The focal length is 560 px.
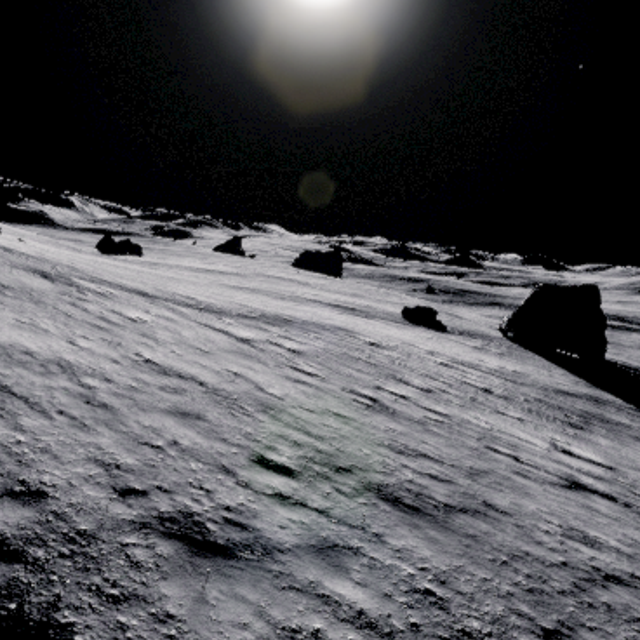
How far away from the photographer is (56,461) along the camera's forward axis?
8192 mm

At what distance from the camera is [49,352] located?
12.0 metres

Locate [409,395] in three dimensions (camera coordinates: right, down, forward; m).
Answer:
(2.80, 2.29, 17.97)

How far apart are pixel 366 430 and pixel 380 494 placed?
10.4 ft

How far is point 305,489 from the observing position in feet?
31.8

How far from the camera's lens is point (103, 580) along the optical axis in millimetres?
6395

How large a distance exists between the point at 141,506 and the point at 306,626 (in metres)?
2.67

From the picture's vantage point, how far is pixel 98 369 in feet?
39.1

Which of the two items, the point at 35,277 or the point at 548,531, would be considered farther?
the point at 35,277

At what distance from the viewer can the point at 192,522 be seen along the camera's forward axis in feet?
25.7

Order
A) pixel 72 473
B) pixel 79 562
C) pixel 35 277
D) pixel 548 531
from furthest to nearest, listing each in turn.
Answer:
1. pixel 35 277
2. pixel 548 531
3. pixel 72 473
4. pixel 79 562

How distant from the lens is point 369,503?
994 cm

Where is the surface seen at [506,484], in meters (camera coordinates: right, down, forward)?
(4.10, 3.54, 12.85)

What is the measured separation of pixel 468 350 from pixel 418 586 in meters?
28.4

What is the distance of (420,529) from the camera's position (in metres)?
9.63

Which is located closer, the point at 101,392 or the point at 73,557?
the point at 73,557

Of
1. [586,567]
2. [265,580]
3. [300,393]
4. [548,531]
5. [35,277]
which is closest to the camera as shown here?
[265,580]

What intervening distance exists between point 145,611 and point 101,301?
13.3 meters

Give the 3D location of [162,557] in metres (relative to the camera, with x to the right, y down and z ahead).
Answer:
(-1.88, 2.77, 7.02)

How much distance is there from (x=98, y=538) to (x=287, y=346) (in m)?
12.9

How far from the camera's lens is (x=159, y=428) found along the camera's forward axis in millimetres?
10164

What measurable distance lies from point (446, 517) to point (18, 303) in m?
11.8

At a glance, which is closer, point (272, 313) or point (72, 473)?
point (72, 473)
